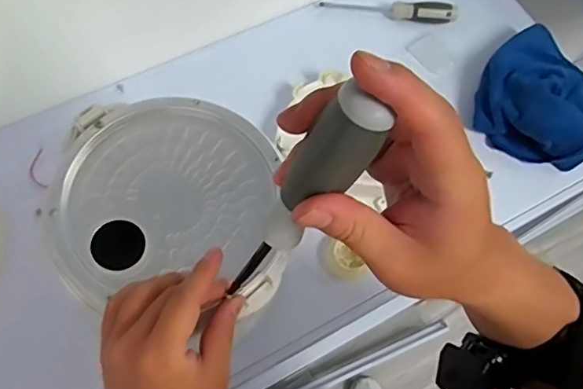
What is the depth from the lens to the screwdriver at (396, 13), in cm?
75.3
